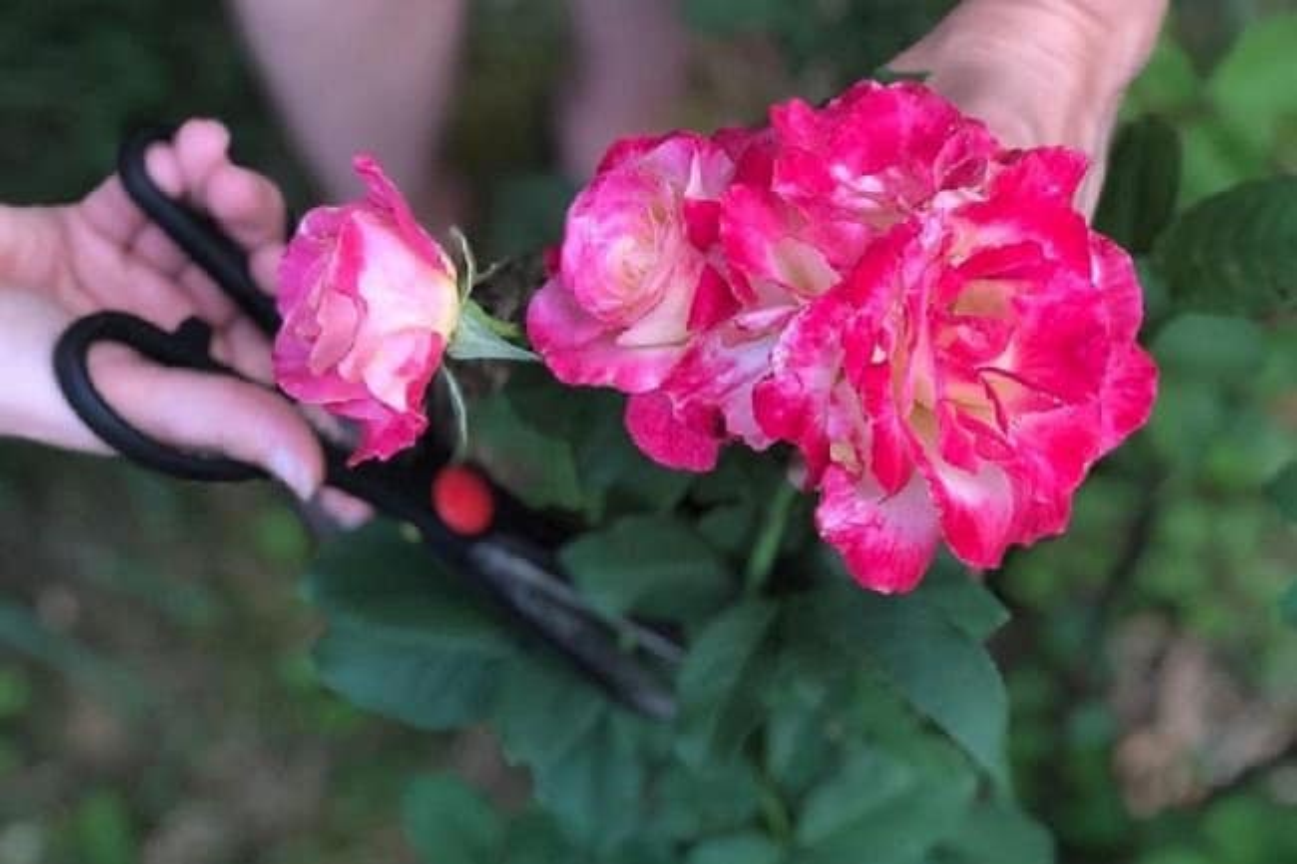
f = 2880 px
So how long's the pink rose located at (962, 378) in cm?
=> 10.7 cm
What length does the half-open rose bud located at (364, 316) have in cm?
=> 7.3 cm
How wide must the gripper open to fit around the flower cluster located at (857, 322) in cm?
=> 14.7 cm
